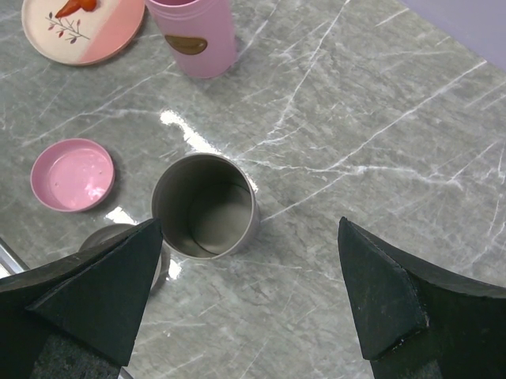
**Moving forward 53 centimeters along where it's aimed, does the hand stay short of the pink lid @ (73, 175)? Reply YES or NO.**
NO

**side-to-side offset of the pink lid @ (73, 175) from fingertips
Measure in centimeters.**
left by 27.6

